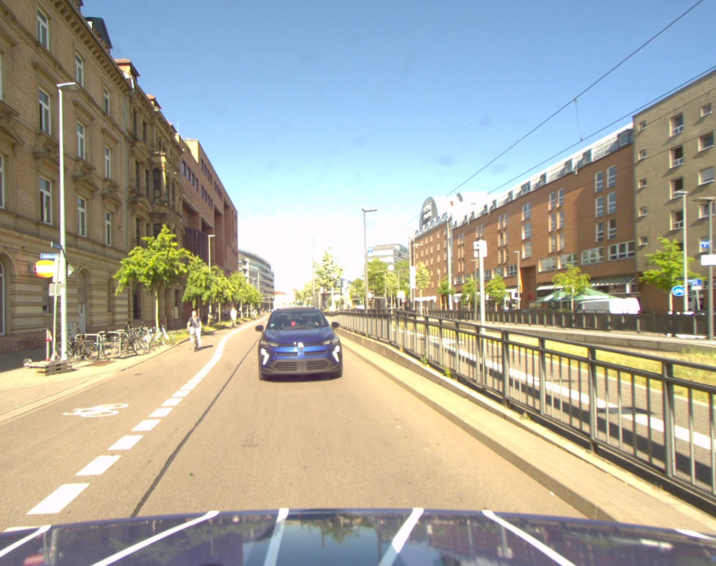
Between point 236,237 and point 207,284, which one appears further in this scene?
point 236,237

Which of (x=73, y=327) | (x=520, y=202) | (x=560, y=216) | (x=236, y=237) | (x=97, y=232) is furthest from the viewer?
(x=236, y=237)

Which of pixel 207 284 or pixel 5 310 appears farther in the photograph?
pixel 207 284

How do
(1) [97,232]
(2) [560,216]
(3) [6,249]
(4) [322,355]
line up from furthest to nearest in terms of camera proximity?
(2) [560,216], (1) [97,232], (3) [6,249], (4) [322,355]

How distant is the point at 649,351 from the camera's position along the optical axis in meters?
14.5

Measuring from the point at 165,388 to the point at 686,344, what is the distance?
1563 centimetres

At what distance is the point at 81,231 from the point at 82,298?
11.3ft

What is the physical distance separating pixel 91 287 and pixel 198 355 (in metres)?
9.24

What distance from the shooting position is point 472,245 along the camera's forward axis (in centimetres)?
8037

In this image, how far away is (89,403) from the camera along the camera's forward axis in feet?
21.8

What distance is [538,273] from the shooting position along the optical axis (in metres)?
60.4

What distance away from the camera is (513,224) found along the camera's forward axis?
66.9 metres

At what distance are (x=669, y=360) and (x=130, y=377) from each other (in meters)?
14.6

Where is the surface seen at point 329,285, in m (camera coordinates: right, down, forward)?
(-2.42, 0.21, 29.21)

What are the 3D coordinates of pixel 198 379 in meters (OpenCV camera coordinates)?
(-3.99, 2.38, 9.14)

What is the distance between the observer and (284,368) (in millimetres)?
7647

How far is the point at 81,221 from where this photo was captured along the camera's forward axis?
18230mm

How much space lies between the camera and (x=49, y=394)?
24.0 ft

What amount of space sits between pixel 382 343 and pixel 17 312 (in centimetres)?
1356

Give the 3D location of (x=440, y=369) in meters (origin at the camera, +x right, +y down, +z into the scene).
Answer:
(1.53, 1.72, 8.18)

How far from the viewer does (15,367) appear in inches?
403

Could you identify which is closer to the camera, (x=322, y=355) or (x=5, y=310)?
(x=322, y=355)

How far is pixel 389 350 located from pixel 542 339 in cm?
1153
